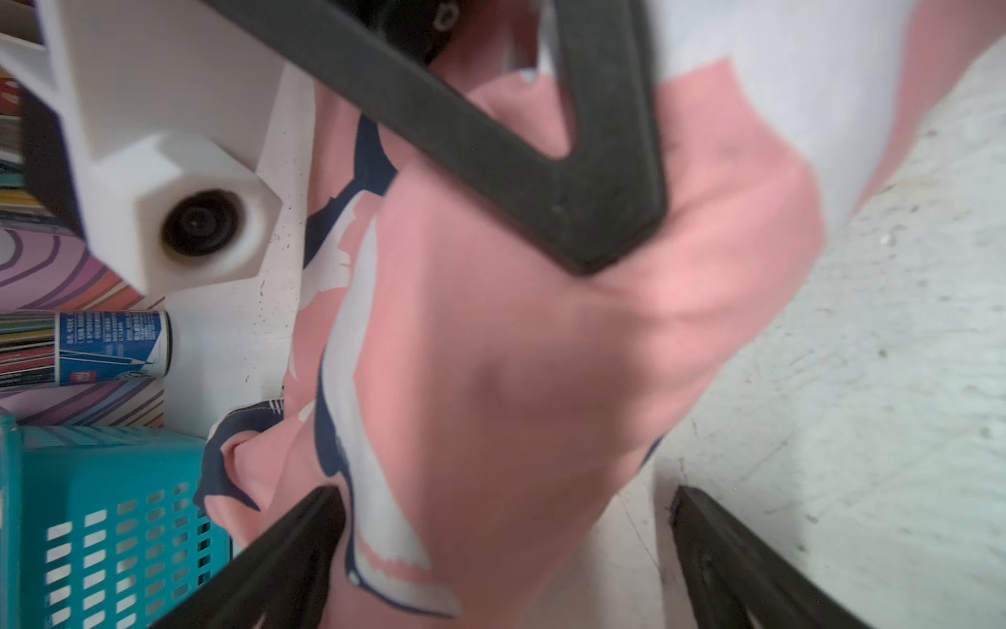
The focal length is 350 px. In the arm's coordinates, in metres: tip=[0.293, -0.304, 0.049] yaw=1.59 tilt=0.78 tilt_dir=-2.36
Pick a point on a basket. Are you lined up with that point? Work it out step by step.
Basket: at (110, 544)
Where the gripper would land if it went straight down: (562, 465)
Gap right in the image: about -0.263 m
Gap up in the image: about -0.073 m
Image right, in the arm's axes = (cos(yaw), sin(yaw)) = (cos(1.59), sin(1.59)) = (-0.019, 1.000)
Image up, in the arm's axes = (-sin(yaw), cos(yaw)) = (-1.000, -0.019)
Move = gap right * image right + gap up * image up = -0.263 * (-0.019, 1.000) + (-0.073) * (-1.000, -0.019) = (0.078, -0.262) m
New position = tip + move = (0.293, -0.304) + (0.078, -0.262) = (0.371, -0.566) m
Length of the move = sqrt(0.078^2 + (-0.262)^2) = 0.273 m
Lined up (within 0.02 m)? 0.273 >= 0.02, so no
